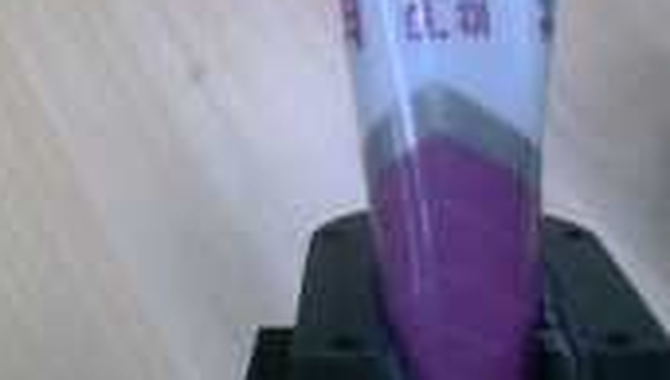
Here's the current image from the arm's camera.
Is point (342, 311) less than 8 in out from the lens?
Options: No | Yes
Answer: Yes
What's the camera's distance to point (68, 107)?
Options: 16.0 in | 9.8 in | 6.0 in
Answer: 9.8 in
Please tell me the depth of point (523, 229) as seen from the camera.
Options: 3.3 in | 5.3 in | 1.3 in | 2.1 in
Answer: 3.3 in
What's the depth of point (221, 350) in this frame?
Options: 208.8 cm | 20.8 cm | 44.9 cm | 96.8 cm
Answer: 20.8 cm
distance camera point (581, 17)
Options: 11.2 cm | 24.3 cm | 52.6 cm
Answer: 24.3 cm
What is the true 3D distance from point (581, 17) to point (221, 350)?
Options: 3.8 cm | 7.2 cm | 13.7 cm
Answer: 13.7 cm
